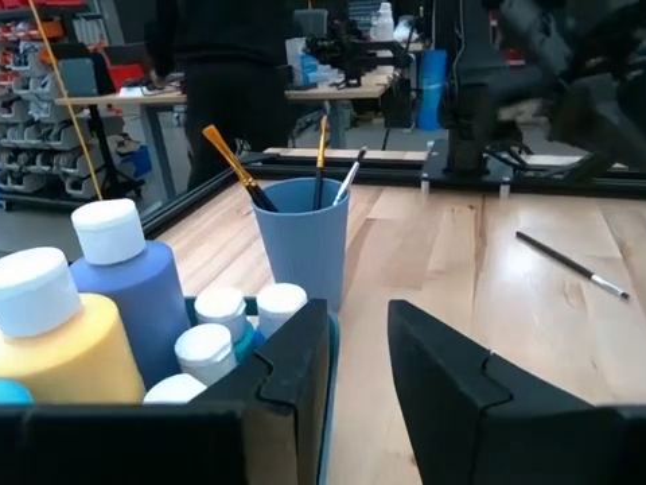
1. Once the image is turned upside down by a half-turn rotation, is the blue bottle at [123, 270] on the left or right of the cup?
Right
2. If my eyes are on the cup and I'm where the camera is, should I glance left or right to spot the blue bottle at [123, 270]?
Left
3. In a camera coordinate system whose z axis points into the scene, would the blue bottle at [123, 270] sit at a higher z than the cup?
No
4. A rope from the camera is just long enough to reach the blue bottle at [123, 270]. Would it reach the cup too?
No
